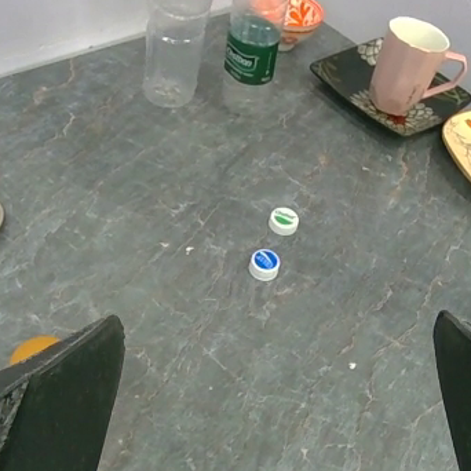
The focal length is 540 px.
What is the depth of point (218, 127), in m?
0.690
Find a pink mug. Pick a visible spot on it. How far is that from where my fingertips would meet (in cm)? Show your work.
Where the fingertips would meet: pixel (278, 326), depth ≈ 14.9 cm
Pink mug: pixel (412, 54), depth ≈ 68.1 cm
Forward = object depth - fingertip depth = 68.1 - 14.9 = 53.2 cm
Right of the fingertips ≈ 16.3 cm
Down from the fingertips ≈ -27.9 cm
Straight-line distance = sqrt(forward^2 + right^2 + down^2) = sqrt(53.2^2 + 16.3^2 + (-27.9)^2) = 62.2 cm
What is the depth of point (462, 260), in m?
0.629
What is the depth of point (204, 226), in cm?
58.4
